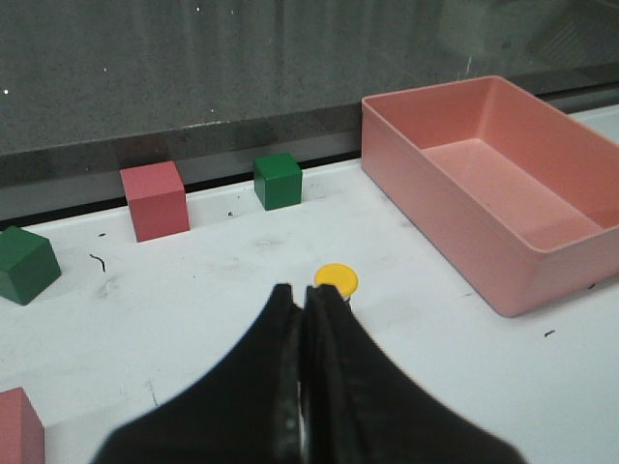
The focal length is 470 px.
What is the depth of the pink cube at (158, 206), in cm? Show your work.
Actual size: about 8.2 cm
Opposite edges: (148, 165), (166, 235)
Size in pixels = sqrt((166 - 148)^2 + (235 - 165)^2) = 72 px
Distance = focal length * actual size / size in pixels = 470 * 8.2 / 72 = 53.5 cm
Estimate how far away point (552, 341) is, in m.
0.456
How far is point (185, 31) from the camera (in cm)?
79.3
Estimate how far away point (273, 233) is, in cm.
55.8
